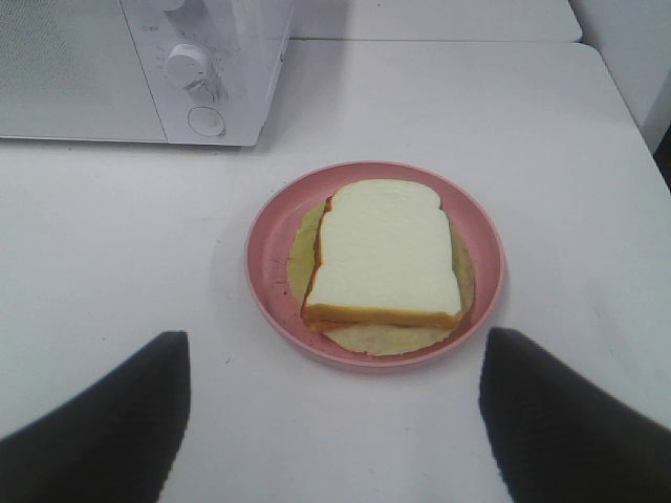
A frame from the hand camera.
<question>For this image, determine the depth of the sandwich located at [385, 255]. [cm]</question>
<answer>That's 39.6 centimeters.</answer>
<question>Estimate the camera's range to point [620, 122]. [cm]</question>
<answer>58.2 centimeters from the camera.</answer>
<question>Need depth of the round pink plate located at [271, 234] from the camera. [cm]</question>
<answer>Approximately 46.0 centimeters.</answer>
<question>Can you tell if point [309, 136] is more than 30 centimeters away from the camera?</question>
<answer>yes</answer>
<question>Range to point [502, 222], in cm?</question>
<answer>Approximately 48.4 centimeters.</answer>
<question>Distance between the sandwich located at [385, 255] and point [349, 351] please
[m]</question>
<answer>Approximately 0.076 meters.</answer>
